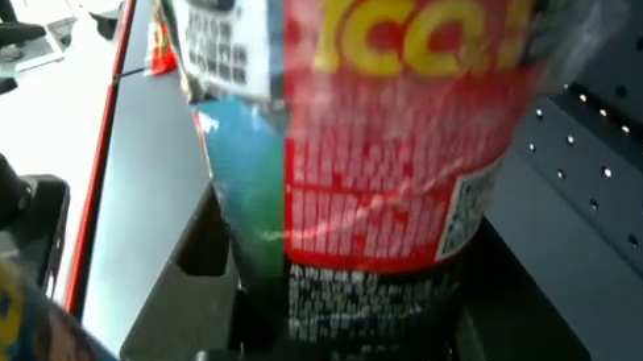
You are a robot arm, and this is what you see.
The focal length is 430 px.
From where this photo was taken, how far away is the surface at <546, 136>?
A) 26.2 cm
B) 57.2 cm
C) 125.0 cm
A) 26.2 cm
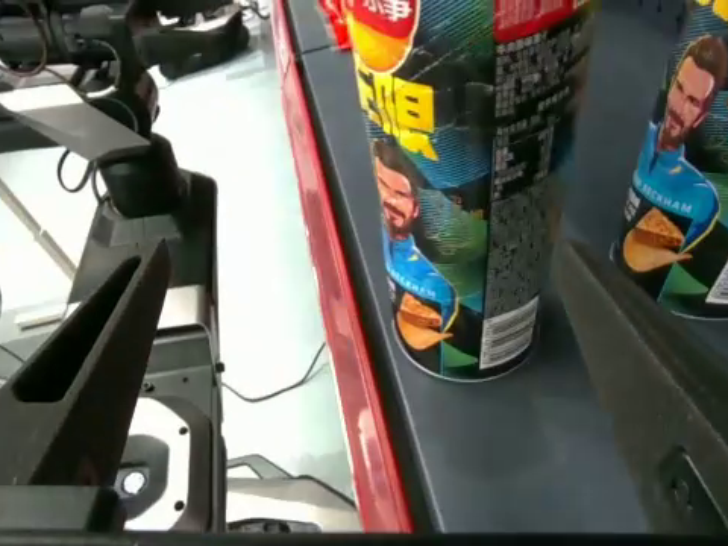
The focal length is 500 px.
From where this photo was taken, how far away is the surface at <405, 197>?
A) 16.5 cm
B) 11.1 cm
A) 16.5 cm
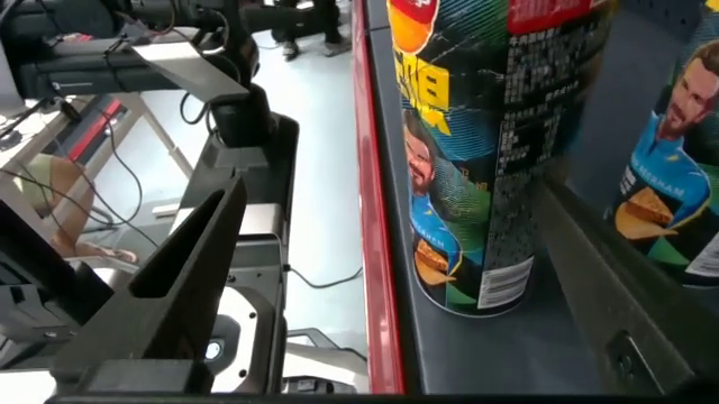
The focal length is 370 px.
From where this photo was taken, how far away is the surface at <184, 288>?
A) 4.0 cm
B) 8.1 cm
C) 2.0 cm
B) 8.1 cm
